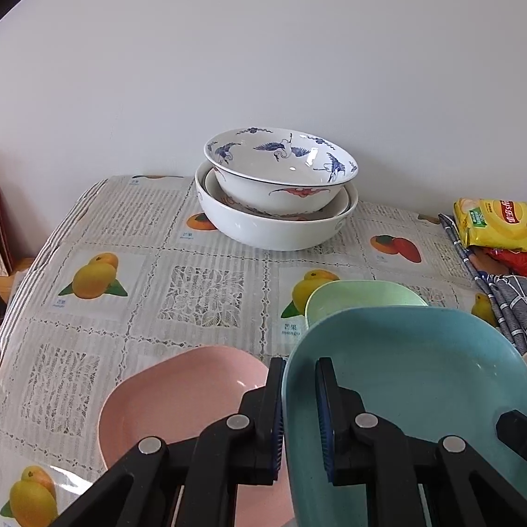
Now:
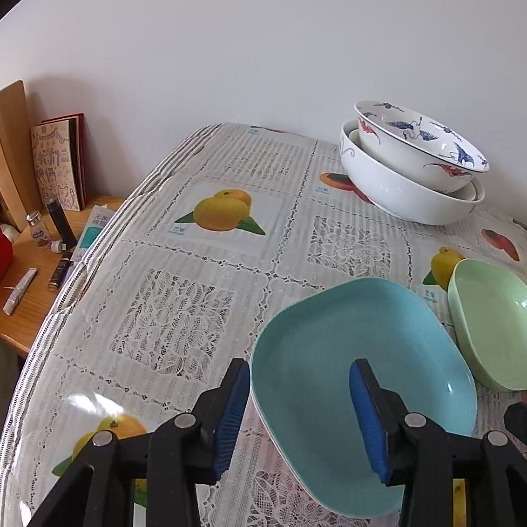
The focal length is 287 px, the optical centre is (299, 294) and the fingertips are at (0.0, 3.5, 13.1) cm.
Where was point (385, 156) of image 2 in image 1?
[233, 192]
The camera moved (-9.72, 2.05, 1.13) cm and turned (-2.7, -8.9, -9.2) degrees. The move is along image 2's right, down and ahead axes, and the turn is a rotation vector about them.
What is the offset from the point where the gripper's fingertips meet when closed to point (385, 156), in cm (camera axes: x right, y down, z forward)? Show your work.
Same point in image 1: (233, 192)
Lens distortion: too large to triangulate
Estimated depth ≈ 26.8 cm
Right of the camera ≈ 9.0 cm
Down from the camera ≈ -14.6 cm
Offset = (right, down, depth) - fingertips = (9.0, -14.6, 26.8) - (0.0, 3.5, 13.1) = (9.0, -18.1, 13.7) cm
Between the fingers? no
